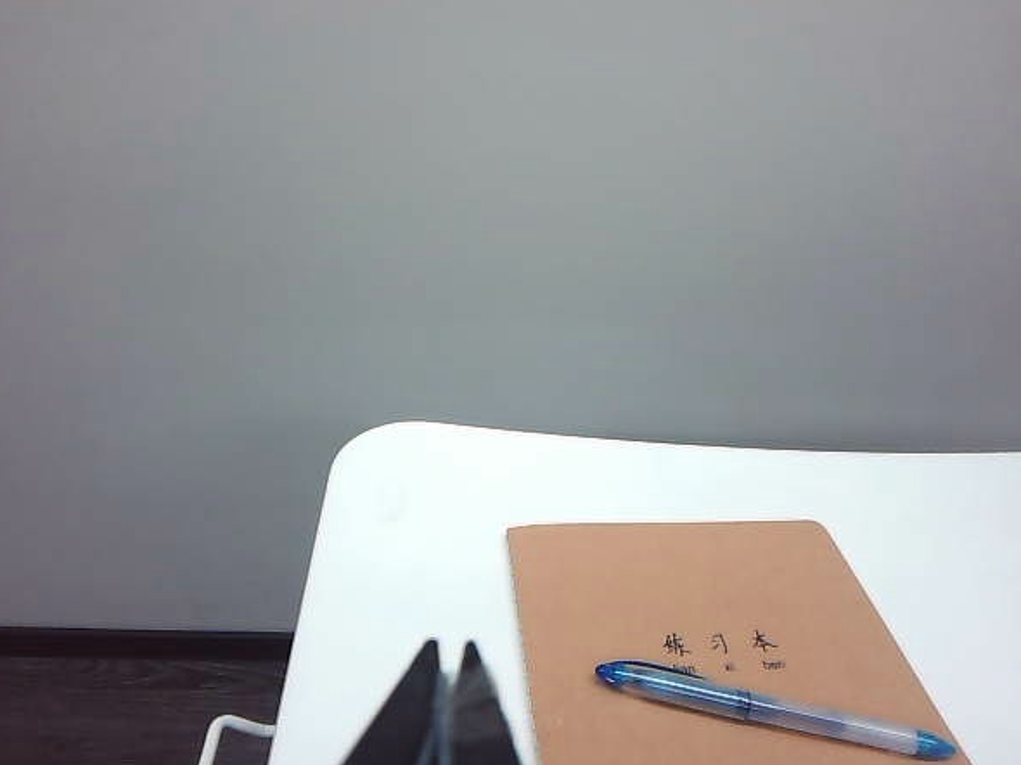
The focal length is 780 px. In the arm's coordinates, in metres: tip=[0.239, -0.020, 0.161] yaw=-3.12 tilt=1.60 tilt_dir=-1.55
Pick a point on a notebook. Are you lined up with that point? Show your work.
Notebook: pixel (757, 606)
Spot straight below the gripper: below the image
Offset right in the image: about 0.131 m
Offset up in the image: about 0.224 m
Image right, in the arm's axes = (cos(yaw), sin(yaw)) = (cos(-3.12), sin(-3.12)) = (-1.000, -0.022)
Image up, in the arm's axes = (-sin(yaw), cos(yaw)) = (0.022, -1.000)
Move = offset right * image right + offset up * image up = 0.131 * (-1.000, -0.022) + 0.224 * (0.022, -1.000) = (-0.126, -0.227) m
New position = tip + move = (0.239, -0.020) + (-0.126, -0.227) = (0.113, -0.247) m
Distance to move = sqrt((-0.126)^2 + (-0.227)^2) = 0.260 m
Lined up (within 0.02 m)? 0.260 >= 0.02, so no
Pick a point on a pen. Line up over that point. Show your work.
Pen: pixel (641, 679)
Spot straight below the gripper: below the image
Offset right in the image: about 0.065 m
Offset up in the image: about 0.171 m
Image right, in the arm's axes = (cos(yaw), sin(yaw)) = (cos(-3.12), sin(-3.12)) = (-1.000, -0.022)
Image up, in the arm's axes = (-sin(yaw), cos(yaw)) = (0.022, -1.000)
Move = offset right * image right + offset up * image up = 0.065 * (-1.000, -0.022) + 0.171 * (0.022, -1.000) = (-0.061, -0.172) m
New position = tip + move = (0.239, -0.020) + (-0.061, -0.172) = (0.178, -0.192) m
Distance to move = sqrt((-0.061)^2 + (-0.172)^2) = 0.182 m
Lined up already (within 0.02 m)? 0.182 >= 0.02, so no
